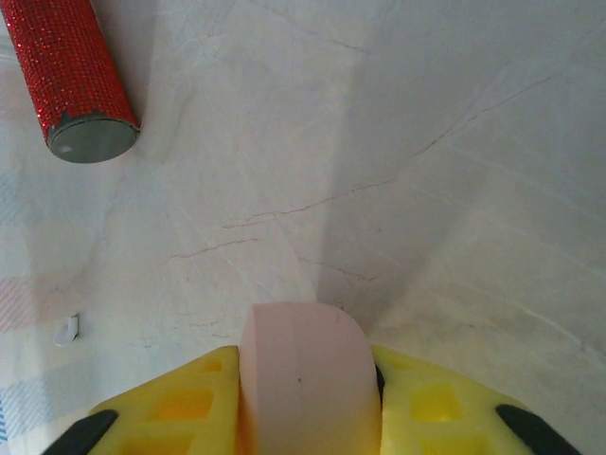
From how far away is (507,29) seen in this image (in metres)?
0.076

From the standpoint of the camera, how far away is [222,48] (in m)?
0.135

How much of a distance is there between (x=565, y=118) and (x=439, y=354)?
2.35 inches

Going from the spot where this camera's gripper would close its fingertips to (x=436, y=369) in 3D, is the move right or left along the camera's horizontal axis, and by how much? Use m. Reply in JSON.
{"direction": "right", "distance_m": 0.027}

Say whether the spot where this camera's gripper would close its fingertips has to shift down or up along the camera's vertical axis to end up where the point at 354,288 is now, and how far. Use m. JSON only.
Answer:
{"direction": "up", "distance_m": 0.018}

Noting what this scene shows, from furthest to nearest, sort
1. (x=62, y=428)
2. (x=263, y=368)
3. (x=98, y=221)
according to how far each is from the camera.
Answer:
(x=62, y=428) → (x=98, y=221) → (x=263, y=368)

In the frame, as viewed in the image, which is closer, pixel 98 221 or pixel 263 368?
pixel 263 368

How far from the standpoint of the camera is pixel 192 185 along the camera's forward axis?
0.157 metres

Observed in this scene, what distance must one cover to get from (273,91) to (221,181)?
0.135 ft

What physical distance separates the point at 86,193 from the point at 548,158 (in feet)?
0.810

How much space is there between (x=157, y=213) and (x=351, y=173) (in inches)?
4.40

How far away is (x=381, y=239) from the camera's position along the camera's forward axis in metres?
0.101

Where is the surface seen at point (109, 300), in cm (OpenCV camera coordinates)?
(-11.9, 4.5, 23.2)

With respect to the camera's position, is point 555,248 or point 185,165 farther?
point 185,165

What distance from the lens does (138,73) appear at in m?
0.176

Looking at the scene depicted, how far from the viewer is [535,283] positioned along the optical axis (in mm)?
78

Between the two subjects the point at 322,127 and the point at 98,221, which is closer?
the point at 322,127

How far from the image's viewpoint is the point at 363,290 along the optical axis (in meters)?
0.107

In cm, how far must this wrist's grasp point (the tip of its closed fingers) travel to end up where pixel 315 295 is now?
3.0

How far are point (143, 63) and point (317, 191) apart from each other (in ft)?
0.386

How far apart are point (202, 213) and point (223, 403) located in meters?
0.100

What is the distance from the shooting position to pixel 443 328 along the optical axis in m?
0.093

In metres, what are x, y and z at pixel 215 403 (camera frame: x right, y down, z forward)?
(-0.015, 0.031, 0.067)

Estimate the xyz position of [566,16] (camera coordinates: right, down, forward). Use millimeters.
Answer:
(51, -40, 70)

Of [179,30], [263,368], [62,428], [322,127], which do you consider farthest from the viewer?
[62,428]

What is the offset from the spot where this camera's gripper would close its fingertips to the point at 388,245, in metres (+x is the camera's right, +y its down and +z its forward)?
(0.023, -0.030, 0.007)

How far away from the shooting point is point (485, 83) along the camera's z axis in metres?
0.080
